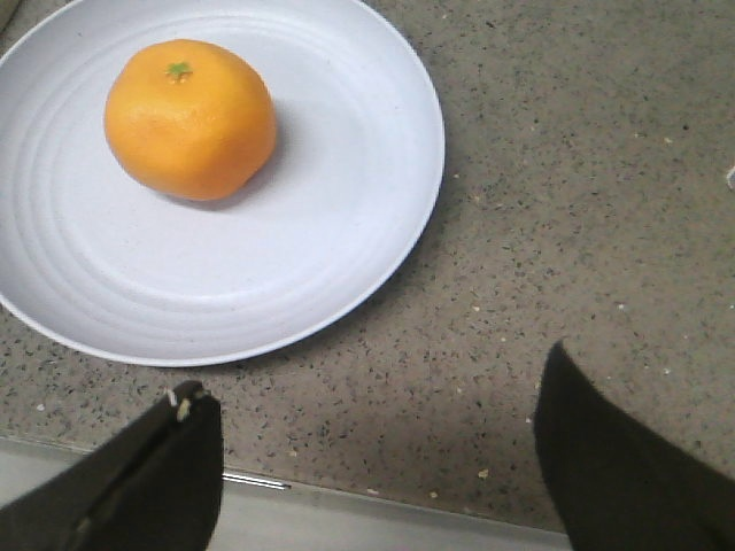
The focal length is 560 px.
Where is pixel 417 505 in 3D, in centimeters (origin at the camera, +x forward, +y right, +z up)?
(22.9, 2.2, -9.8)

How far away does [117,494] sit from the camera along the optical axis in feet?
0.247

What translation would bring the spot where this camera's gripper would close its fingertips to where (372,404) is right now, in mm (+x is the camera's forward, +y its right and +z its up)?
(129, 1, -30)

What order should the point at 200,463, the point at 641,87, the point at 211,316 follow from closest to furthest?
1. the point at 200,463
2. the point at 211,316
3. the point at 641,87

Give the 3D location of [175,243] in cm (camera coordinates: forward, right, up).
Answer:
(27.6, -9.2, 0.9)

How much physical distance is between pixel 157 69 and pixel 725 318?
28.2 cm

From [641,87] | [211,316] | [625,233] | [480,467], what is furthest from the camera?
[641,87]

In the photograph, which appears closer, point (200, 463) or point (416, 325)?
point (200, 463)

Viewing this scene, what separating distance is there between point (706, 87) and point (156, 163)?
0.302 m

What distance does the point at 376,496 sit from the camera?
23.0cm

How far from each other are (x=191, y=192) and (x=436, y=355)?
0.133 m

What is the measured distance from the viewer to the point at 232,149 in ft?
0.819

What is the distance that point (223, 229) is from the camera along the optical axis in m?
0.280

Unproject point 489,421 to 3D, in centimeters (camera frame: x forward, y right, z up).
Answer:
(24.4, 5.4, -6.9)

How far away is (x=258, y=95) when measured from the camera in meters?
0.258

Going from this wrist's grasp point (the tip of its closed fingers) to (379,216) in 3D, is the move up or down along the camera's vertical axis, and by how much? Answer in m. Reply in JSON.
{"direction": "up", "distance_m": 0.054}

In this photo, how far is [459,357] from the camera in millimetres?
256

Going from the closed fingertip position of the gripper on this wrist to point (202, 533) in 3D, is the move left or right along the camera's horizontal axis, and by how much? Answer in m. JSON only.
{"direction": "left", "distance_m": 0.033}

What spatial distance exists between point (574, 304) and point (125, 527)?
0.762 feet

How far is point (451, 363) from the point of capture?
254 mm

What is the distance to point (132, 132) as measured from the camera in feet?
0.798

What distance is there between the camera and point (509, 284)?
0.891 ft

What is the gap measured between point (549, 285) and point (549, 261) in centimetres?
1.3

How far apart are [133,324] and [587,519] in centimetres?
21.5

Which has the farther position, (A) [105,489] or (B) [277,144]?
(B) [277,144]

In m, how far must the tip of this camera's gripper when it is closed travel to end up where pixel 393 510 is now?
0.131

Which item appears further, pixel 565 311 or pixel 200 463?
pixel 565 311
